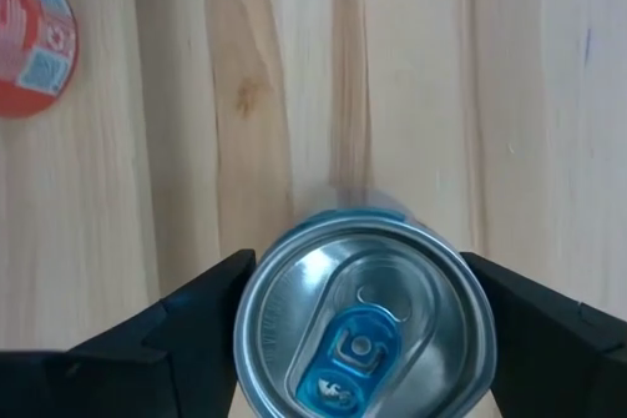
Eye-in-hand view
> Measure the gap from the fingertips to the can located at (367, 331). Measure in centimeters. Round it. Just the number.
3
